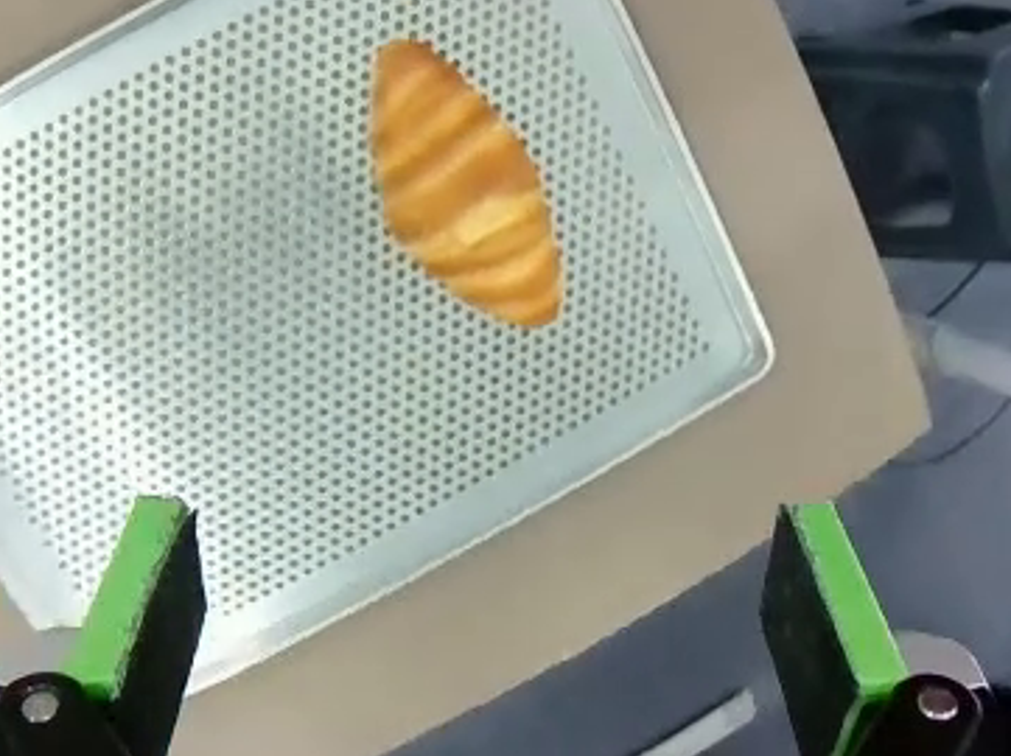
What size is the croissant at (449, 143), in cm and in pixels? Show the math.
Actual size ~ 13.2 cm
Opposite edges: (423, 41), (496, 320)
Size in pixels = sqrt((496 - 423)**2 + (320 - 41)**2) = 288 px
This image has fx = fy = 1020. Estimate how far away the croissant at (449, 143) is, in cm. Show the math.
Distance from the camera = focal length * actual size / size in pixels = 1020 * 13.2 / 288 = 46.8 cm
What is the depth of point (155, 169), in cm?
45.5
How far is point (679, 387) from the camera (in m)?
0.521
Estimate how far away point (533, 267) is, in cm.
45.7
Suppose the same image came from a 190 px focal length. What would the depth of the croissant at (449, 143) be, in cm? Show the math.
Distance from the camera = focal length * actual size / size in pixels = 190 * 13.2 / 288 = 8.7 cm
